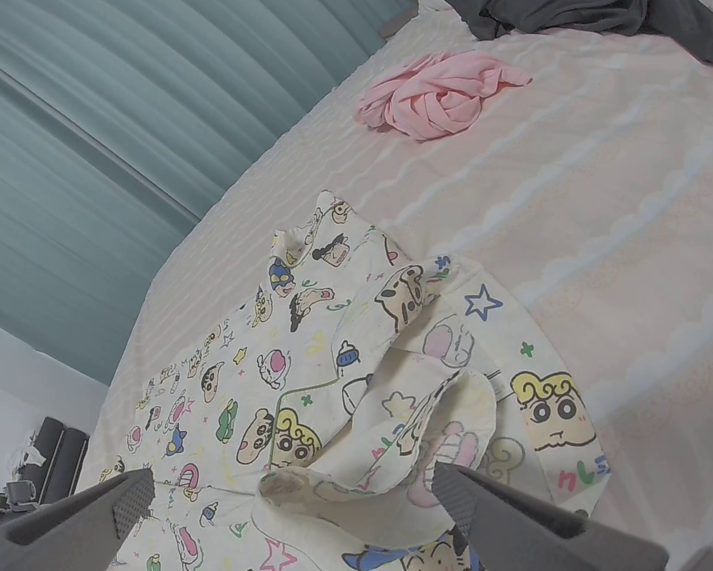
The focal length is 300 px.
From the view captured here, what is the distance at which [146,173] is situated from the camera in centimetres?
117.4

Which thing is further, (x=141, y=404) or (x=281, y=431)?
(x=141, y=404)

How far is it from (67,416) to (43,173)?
1614mm

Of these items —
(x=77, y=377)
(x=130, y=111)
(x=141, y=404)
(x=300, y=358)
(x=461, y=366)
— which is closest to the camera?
(x=461, y=366)

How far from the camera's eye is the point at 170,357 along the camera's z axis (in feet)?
1.598

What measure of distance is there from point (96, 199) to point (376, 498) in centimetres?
173.1

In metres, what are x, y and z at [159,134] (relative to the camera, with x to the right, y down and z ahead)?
(-0.854, -0.725, 1.109)

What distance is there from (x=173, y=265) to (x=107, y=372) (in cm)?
149.1

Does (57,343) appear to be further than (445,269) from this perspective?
Yes

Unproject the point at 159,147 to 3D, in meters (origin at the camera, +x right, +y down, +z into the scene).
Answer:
(-0.869, -0.673, 1.140)

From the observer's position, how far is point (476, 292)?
18.5 centimetres

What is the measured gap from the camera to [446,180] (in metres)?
0.293

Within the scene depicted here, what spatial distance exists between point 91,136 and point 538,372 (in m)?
1.712

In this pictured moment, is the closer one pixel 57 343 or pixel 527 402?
pixel 527 402

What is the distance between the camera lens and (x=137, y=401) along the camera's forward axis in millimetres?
465

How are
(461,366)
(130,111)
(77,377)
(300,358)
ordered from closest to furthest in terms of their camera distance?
(461,366) < (300,358) < (130,111) < (77,377)

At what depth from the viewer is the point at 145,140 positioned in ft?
3.599

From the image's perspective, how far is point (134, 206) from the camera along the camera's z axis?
1227 millimetres

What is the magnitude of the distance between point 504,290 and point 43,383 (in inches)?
101.13

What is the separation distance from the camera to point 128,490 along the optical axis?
0.054 meters

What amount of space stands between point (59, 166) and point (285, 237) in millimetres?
1558

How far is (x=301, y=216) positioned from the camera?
1.543 feet

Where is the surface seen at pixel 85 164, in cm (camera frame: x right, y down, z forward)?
(-125.3, -64.3, 102.8)
